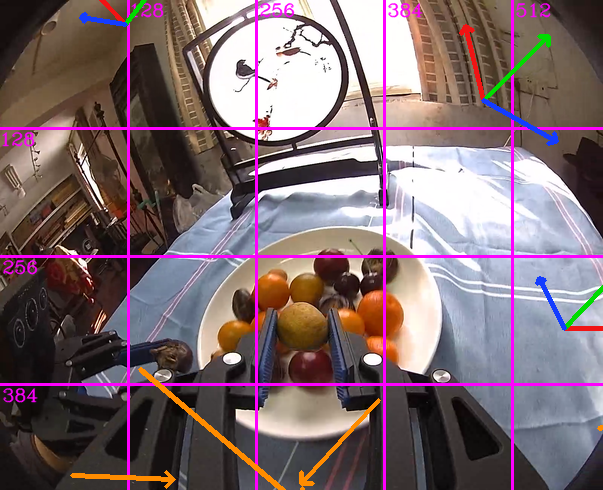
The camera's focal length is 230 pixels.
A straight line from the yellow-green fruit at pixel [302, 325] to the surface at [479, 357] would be 16.7 cm long.
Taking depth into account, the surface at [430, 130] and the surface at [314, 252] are 96.2 cm apart.
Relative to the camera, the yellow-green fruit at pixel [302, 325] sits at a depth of 11.1 cm.
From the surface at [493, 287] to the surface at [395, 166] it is 38.1 cm.
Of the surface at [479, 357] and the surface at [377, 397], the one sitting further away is the surface at [479, 357].
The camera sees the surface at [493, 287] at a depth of 19.8 cm.
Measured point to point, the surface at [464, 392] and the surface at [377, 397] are 3.2 cm apart.
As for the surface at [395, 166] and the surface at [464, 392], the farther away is the surface at [395, 166].
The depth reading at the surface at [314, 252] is 31.4 cm.
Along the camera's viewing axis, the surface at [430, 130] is 83.3 cm out.
